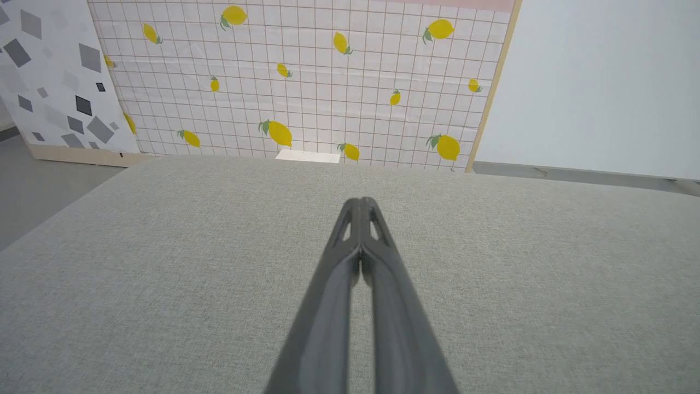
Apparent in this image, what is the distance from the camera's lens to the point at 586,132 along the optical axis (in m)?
1.057

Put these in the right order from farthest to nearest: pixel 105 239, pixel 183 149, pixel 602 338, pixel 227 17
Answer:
pixel 183 149, pixel 227 17, pixel 105 239, pixel 602 338

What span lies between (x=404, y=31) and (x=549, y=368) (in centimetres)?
82.4

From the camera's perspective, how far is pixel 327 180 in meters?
0.397

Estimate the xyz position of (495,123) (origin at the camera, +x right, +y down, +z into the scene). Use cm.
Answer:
(59.1, -25.5, 107.0)

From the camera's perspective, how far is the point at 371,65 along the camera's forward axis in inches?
32.52

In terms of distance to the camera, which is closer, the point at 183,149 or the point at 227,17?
the point at 227,17

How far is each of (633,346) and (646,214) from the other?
0.893ft

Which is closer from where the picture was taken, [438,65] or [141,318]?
[141,318]

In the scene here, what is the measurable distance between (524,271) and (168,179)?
46.9 centimetres

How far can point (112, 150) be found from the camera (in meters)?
1.072

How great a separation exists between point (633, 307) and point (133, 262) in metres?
0.464

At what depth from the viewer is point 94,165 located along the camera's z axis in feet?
3.744

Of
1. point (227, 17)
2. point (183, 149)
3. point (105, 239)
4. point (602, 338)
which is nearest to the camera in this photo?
point (602, 338)

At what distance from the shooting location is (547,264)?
10.48 inches

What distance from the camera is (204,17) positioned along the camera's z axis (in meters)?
0.787

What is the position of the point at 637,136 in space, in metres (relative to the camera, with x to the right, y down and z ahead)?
(1.195, -0.206, 1.043)

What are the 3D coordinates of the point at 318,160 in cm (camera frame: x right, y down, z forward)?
(-10.4, -9.5, 95.1)

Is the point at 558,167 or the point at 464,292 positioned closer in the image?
the point at 464,292

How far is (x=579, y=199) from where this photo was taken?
385mm

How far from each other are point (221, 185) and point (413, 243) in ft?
0.893

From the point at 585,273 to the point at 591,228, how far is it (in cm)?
10.0

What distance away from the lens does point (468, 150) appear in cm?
93.7
